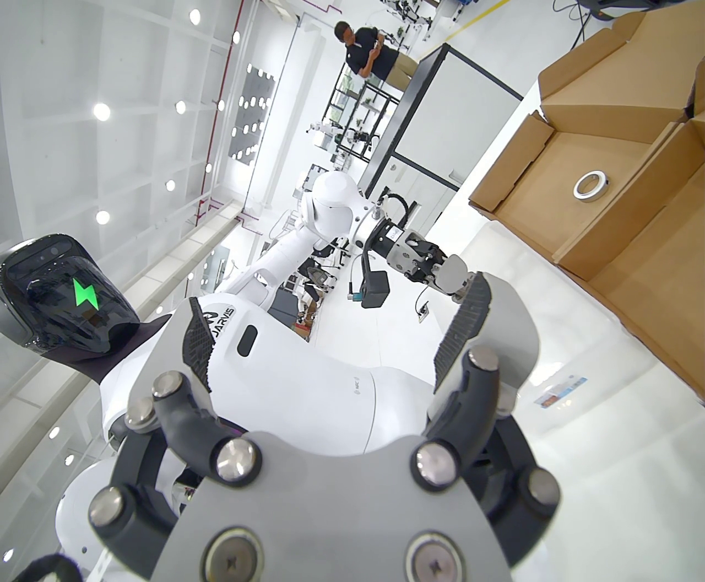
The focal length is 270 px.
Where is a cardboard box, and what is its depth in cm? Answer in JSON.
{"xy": [610, 130], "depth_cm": 37.6}
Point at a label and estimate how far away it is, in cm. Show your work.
Location: (564, 388)
Opposite edges: (538, 404), (578, 378)
Span in the image = sqrt((578 - 538)^2 + (404 - 378)^2) = 48 px
True span ≈ 6.3 cm
Distance = focal length * true span / span in the image = 270 * 6.3 / 48 = 35.4 cm
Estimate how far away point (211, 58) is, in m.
5.38
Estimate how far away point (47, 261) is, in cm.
40.5
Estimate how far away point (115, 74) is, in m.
3.74
